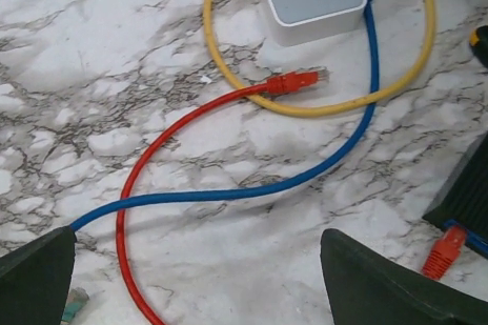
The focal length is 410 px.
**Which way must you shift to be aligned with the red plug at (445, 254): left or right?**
right

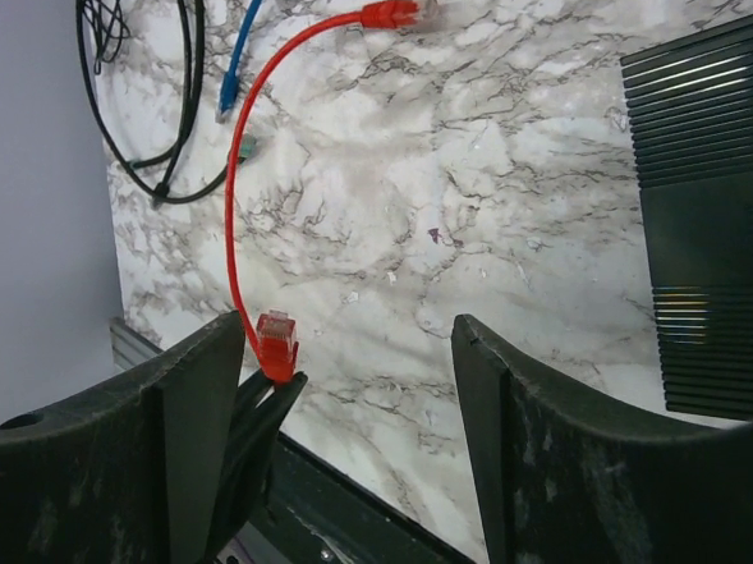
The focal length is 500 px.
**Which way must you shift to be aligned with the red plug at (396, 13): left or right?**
right

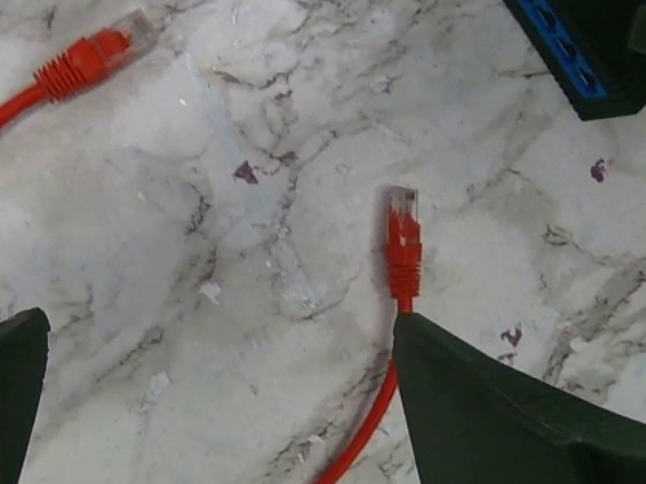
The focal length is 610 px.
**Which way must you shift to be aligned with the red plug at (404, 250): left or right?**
right

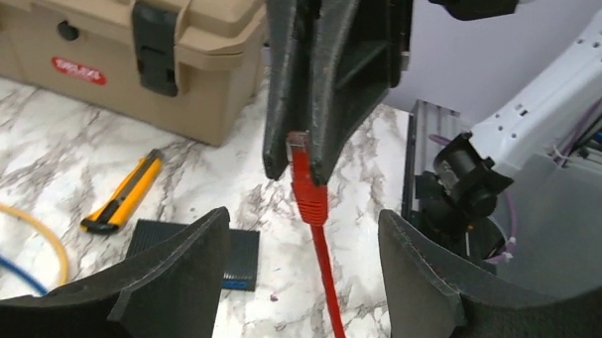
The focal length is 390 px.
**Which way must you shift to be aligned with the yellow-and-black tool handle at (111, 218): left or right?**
left

